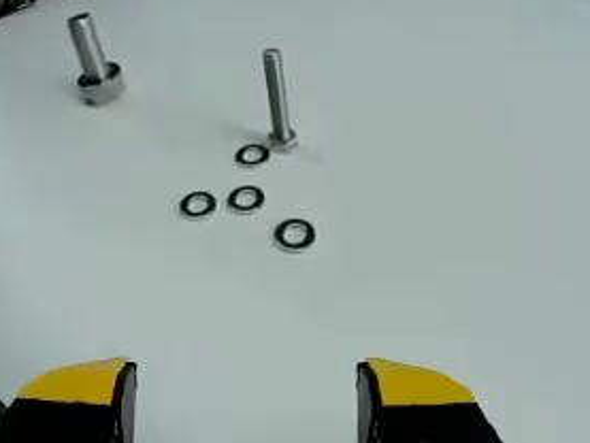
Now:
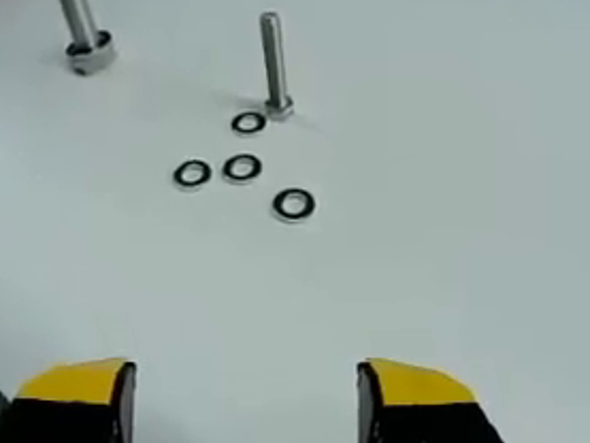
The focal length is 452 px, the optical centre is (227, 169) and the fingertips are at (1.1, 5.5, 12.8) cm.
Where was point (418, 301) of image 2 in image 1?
[416, 325]
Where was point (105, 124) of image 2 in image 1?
[113, 155]
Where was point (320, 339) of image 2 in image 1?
[319, 362]
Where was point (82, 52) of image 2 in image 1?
[91, 83]
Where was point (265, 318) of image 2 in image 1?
[265, 343]
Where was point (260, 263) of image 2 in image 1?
[262, 290]
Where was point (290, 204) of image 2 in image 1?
[291, 234]
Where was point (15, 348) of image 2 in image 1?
[24, 363]
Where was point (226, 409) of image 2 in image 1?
[229, 430]
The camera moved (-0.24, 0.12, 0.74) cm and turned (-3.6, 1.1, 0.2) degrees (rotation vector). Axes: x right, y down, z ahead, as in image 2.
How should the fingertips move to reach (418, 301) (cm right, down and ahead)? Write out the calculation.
Match in image 1: (416, 325)
Lens distortion: too large to triangulate
Depth: about 16.3 cm
Right of the camera: about 7.6 cm
Down from the camera: about 5.3 cm
Offset = (right, down, depth) - fingertips = (7.6, 5.3, 16.3) - (1.1, 5.5, 12.8) = (6.5, -0.2, 3.5) cm
Between the fingers? no
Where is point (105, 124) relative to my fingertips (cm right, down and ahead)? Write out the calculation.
Match in image 1: (113, 155)
Lens distortion: small
With the camera's turn undone = (113, 155) rotated by (3.6, -1.1, -0.2) degrees = (103, 127)
Parallax in y = 127 - 124 = 3 px, too small to triangulate
Depth: about 27.3 cm
Right of the camera: about -7.6 cm
Down from the camera: about -2.8 cm
Offset = (right, down, depth) - fingertips = (-7.6, -2.8, 27.3) - (1.1, 5.5, 12.8) = (-8.7, -8.3, 14.5) cm
Between the fingers? no
